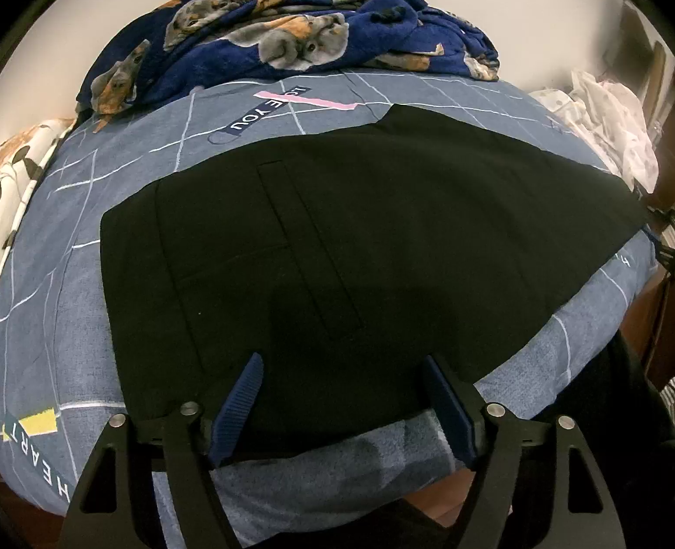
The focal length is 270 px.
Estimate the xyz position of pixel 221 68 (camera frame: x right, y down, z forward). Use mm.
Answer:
(-158, -280, 262)

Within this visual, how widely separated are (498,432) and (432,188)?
0.494 feet

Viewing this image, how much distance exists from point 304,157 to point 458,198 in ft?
0.350

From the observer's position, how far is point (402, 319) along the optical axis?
125mm

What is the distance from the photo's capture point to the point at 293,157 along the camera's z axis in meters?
0.161

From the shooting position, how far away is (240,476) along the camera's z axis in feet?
0.303

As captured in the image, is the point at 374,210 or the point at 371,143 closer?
the point at 374,210

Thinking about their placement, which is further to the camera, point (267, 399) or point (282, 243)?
point (282, 243)

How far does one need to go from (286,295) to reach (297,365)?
0.108 ft

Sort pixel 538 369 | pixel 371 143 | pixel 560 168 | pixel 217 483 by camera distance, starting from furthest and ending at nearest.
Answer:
1. pixel 560 168
2. pixel 371 143
3. pixel 538 369
4. pixel 217 483

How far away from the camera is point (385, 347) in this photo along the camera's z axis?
0.388ft

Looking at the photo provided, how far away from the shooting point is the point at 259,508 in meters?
0.086

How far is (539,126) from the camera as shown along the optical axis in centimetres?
35.4

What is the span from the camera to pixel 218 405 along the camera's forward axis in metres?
0.074

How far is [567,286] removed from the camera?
0.502 ft

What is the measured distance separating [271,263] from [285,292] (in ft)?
0.055

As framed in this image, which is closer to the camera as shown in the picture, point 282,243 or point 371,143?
point 282,243

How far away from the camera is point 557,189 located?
215 millimetres

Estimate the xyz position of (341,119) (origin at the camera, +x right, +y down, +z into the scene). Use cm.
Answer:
(0.4, -16.4, 25.2)

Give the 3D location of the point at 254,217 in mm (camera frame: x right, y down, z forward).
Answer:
(-44, -31, 138)

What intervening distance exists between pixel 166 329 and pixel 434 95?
0.426m

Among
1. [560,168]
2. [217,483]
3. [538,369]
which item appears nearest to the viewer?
[217,483]

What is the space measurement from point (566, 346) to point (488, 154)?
188 millimetres
